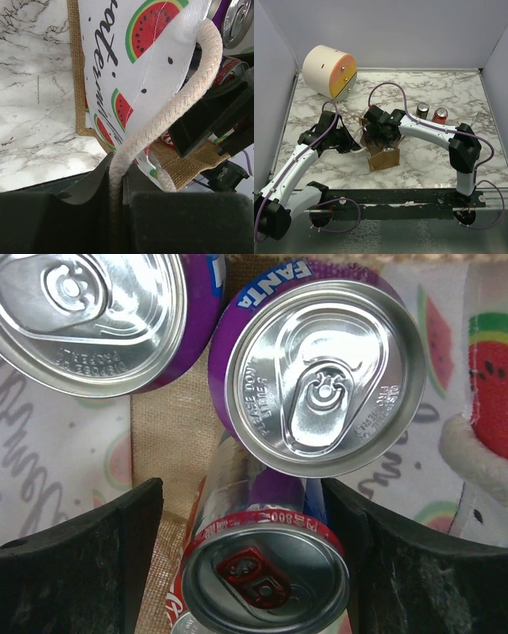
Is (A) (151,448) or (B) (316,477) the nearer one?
(B) (316,477)

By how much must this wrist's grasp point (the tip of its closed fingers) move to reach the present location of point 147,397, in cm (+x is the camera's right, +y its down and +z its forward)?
(-6.5, -5.0, 5.7)

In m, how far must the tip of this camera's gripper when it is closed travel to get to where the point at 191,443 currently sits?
0.085

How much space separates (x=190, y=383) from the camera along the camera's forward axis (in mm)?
201

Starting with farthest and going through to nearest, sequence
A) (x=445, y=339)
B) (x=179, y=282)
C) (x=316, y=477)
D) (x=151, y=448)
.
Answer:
(x=151, y=448)
(x=445, y=339)
(x=316, y=477)
(x=179, y=282)

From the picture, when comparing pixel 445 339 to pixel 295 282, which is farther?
pixel 445 339

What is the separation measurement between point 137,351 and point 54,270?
0.97 inches

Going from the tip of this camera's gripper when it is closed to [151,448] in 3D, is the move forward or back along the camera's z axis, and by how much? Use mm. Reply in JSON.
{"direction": "forward", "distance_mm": 75}

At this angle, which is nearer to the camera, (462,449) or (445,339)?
(462,449)

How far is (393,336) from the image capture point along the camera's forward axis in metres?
0.079

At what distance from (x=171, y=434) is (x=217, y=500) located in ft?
0.424

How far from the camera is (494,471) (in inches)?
2.75

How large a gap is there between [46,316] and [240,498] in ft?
0.231

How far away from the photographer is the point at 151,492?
0.402 ft

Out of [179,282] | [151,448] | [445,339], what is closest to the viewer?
[179,282]

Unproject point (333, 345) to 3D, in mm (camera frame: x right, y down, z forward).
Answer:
(20, -25, 79)

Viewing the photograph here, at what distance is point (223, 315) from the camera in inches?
3.46

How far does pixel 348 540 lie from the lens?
9.8 centimetres

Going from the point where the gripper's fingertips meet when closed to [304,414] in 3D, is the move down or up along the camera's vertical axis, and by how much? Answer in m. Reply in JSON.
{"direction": "up", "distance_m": 0.027}

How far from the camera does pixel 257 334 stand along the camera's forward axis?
0.077m

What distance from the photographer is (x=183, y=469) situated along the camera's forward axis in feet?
0.762

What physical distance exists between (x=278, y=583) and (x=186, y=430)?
0.477 feet

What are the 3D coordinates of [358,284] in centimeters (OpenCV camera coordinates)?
(2.5, -3.9, 7.5)

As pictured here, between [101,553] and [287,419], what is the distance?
6.1 centimetres

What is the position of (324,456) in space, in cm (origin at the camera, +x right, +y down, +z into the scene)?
(2.0, 0.3, 9.2)

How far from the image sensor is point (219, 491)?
105 millimetres

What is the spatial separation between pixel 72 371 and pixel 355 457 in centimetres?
8.3
